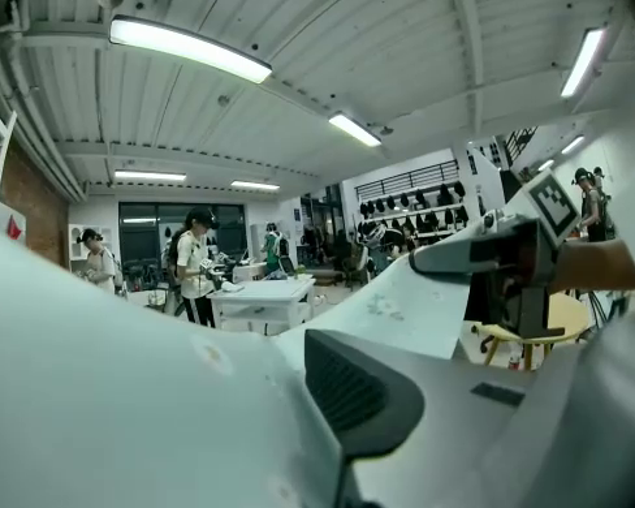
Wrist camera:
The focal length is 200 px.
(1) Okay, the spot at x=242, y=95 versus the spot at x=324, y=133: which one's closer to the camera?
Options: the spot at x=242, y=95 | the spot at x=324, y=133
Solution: the spot at x=242, y=95
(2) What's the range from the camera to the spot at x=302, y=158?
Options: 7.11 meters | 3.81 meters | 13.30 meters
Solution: 3.81 meters
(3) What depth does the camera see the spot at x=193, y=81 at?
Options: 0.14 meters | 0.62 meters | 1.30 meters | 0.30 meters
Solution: 1.30 meters
